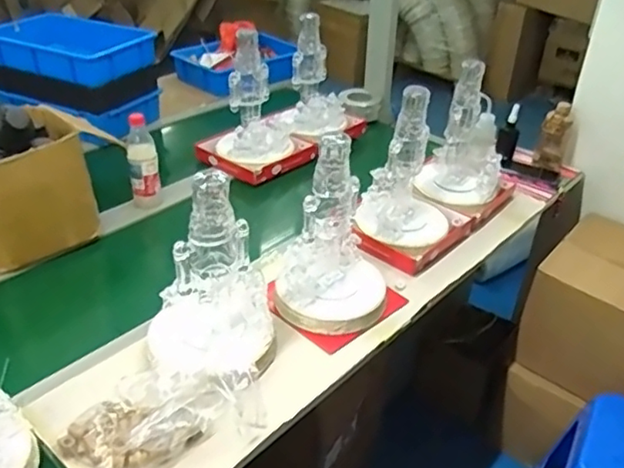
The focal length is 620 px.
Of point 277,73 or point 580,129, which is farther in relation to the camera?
point 277,73

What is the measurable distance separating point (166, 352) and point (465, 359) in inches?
42.89

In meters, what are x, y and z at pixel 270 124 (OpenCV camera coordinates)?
(-0.113, -0.302, 1.708)

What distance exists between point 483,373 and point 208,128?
1135mm

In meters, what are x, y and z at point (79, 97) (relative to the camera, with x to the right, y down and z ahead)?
(-0.650, -0.383, 1.760)

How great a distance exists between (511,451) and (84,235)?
1.221 m

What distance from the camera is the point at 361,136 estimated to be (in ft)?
6.129

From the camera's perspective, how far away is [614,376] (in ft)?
4.640

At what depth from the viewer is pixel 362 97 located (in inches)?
76.84

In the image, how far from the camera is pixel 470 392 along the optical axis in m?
1.818

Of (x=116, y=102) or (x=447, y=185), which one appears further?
(x=116, y=102)

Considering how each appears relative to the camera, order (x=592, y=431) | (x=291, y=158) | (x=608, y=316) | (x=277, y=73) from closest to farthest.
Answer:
1. (x=592, y=431)
2. (x=608, y=316)
3. (x=291, y=158)
4. (x=277, y=73)

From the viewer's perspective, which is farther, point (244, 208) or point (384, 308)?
point (244, 208)

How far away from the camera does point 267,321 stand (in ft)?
3.384

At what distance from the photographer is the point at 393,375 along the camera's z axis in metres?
1.853

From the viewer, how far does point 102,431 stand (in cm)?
88.3

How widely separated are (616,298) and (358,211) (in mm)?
652

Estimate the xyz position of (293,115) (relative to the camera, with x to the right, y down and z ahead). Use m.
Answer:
(-0.053, -0.337, 1.756)

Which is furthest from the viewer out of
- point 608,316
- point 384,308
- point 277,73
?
point 277,73

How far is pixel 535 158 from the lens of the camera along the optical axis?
172.8cm

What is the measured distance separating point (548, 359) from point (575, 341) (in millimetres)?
105

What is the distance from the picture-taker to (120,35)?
174.5 centimetres

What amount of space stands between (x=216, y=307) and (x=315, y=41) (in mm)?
950
